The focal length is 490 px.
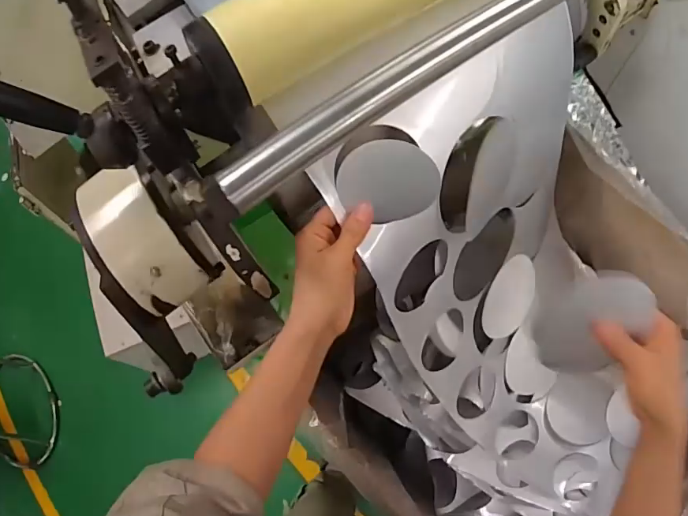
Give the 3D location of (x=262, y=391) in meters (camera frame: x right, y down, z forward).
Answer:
(-0.067, 0.106, 0.374)

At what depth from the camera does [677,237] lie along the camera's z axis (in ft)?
1.894

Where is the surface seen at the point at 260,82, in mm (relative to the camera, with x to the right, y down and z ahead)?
(-64, -124, 333)

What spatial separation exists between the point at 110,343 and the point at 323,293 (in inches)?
34.67

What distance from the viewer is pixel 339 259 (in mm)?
390

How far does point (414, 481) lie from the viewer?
792 millimetres

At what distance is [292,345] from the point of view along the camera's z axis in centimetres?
37.4

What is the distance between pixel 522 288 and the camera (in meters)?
0.690

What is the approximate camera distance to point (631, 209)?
64.8cm

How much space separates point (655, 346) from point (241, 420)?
334 mm

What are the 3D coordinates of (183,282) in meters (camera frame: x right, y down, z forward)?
(-0.147, 0.026, 0.428)

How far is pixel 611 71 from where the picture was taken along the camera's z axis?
658mm

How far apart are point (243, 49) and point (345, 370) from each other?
0.800 meters

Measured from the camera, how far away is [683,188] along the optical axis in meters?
0.669

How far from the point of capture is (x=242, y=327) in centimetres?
61.1
